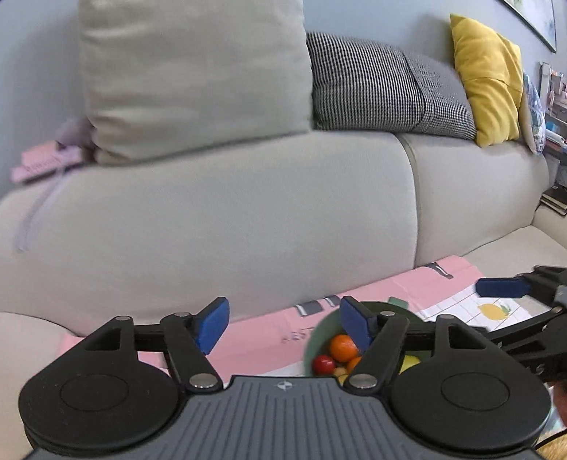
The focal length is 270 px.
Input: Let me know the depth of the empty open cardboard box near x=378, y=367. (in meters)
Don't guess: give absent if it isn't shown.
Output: absent
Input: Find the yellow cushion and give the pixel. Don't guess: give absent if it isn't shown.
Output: x=487, y=78
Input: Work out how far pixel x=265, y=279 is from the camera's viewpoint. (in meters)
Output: ~0.464m
